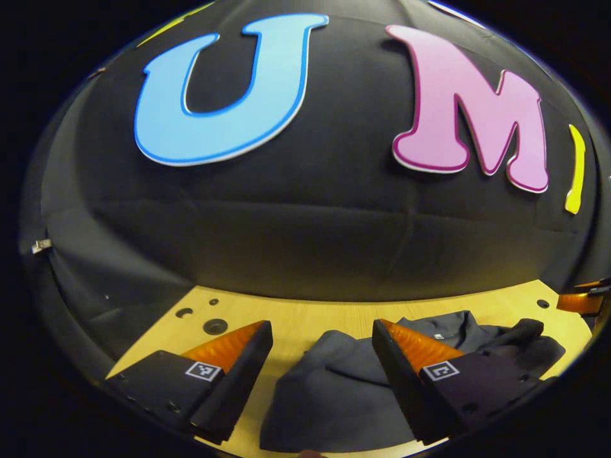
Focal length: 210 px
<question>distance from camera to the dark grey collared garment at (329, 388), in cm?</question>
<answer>20.1 cm.</answer>
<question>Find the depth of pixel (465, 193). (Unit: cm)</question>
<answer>22.7 cm.</answer>
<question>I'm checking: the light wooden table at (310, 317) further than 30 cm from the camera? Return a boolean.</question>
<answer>True</answer>
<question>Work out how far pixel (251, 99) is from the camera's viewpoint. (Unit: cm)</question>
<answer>20.5 cm.</answer>
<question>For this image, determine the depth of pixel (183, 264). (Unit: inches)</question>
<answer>16.2 in.</answer>
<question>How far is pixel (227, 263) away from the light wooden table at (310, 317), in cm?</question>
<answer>20.7 cm.</answer>
